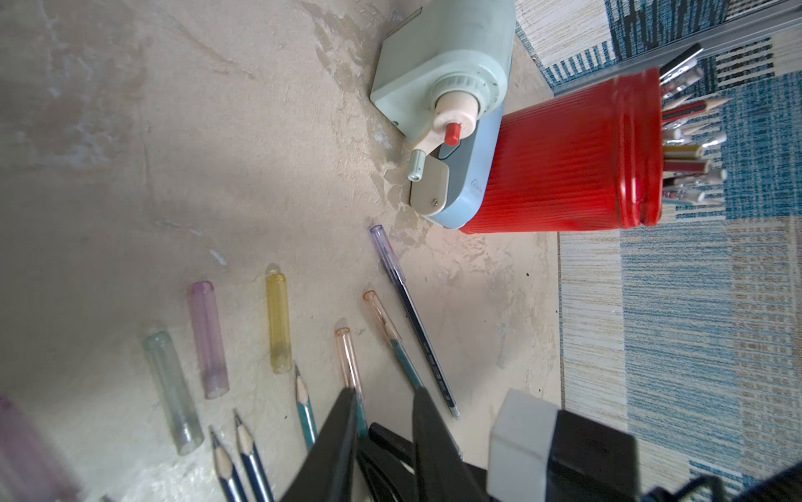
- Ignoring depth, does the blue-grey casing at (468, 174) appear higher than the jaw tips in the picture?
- Yes.
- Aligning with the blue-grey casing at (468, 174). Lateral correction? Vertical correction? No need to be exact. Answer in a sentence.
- For a straight-on approach to the blue-grey casing at (468, 174), shift the end effector 2 inches to the right and 1 inch up.
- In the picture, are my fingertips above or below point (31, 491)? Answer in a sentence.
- The fingertips appear above point (31, 491) in the picture.
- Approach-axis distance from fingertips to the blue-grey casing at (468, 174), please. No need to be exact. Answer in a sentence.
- The gripper's remaining advance to be level with the blue-grey casing at (468, 174) is 6 inches.
